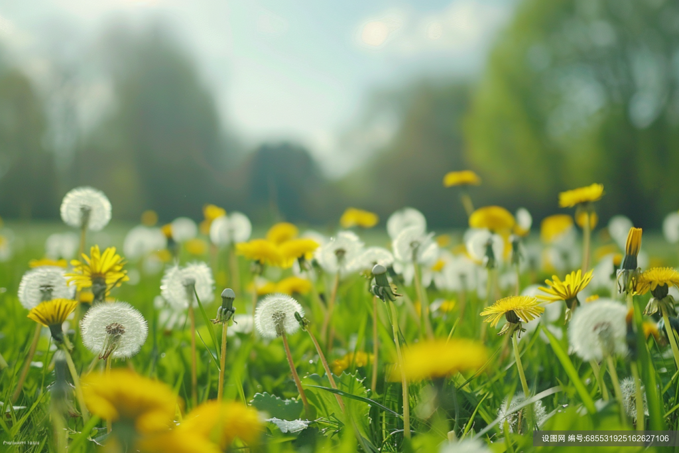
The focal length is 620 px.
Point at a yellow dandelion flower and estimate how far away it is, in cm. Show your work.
Pixel: (130, 399)
Endpoints: (82, 385), (174, 413)
Span in pixels = √((174 − 82)² + (413 − 385)²) = 96 px
Real span ≈ 4.3 cm
Depth = focal length × real span ÷ span in pixels = 620 × 4.3 ÷ 96 = 27.8 cm
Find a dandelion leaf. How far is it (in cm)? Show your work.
Pixel: (278, 406)
Endpoints: (252, 400), (302, 412)
Span in pixels = √((302 − 252)² + (412 − 400)²) = 51 px
Real span ≈ 3.6 cm
Depth = focal length × real span ÷ span in pixels = 620 × 3.6 ÷ 51 = 43.8 cm
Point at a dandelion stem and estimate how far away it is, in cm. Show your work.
Pixel: (402, 372)
Endpoints: (390, 302), (409, 437)
Span in pixels = √((409 − 390)² + (437 − 302)²) = 136 px
Real span ≈ 8.8 cm
Depth = focal length × real span ÷ span in pixels = 620 × 8.8 ÷ 136 = 40.1 cm
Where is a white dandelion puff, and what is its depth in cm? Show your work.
Pixel: (113, 330)
Endpoints: (80, 326), (147, 333)
Span in pixels = √((147 − 80)² + (333 − 326)²) = 67 px
Real span ≈ 4.5 cm
Depth = focal length × real span ÷ span in pixels = 620 × 4.5 ÷ 67 = 41.6 cm
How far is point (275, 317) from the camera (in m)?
0.432
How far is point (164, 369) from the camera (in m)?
0.571
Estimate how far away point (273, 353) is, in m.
0.598
